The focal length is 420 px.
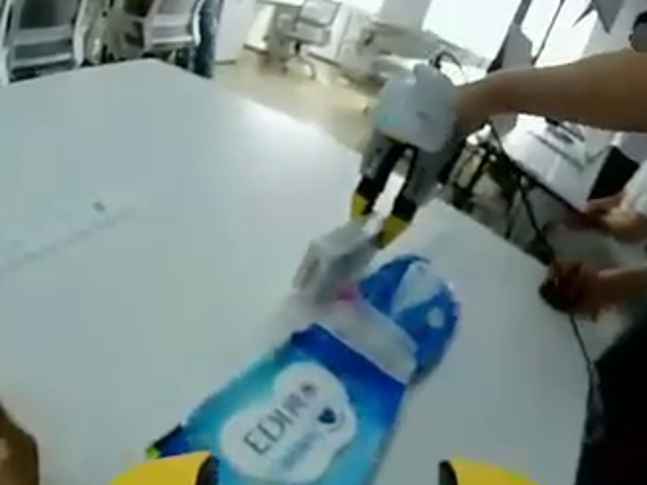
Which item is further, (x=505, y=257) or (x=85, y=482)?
(x=505, y=257)

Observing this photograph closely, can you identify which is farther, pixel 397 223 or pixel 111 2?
pixel 111 2

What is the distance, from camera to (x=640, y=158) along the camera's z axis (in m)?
1.625

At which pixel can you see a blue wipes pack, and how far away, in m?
(298, 430), 0.269 m

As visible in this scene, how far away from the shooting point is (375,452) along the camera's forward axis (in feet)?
0.901

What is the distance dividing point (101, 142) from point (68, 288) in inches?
12.65

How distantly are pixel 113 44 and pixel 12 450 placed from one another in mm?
3297

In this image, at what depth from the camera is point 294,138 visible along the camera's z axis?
30.33 inches

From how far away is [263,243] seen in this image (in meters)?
0.487

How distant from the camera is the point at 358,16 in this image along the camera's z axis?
4.140 m

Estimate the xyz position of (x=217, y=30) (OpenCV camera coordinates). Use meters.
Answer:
(-0.882, -1.787, 3.106)

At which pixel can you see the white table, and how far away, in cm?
(131, 174), 53.0 cm

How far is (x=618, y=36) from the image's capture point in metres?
2.909

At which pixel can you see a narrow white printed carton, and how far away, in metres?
(338, 263), 0.403 metres

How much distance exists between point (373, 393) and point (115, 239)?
0.314 m

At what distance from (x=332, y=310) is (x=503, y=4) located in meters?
4.390

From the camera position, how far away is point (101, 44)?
277.6 cm

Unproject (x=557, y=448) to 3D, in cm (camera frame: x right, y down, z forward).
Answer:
(24.6, 21.3, 35.0)

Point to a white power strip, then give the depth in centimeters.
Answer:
[12,253], 35.5 centimeters

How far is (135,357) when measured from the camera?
12.42 inches
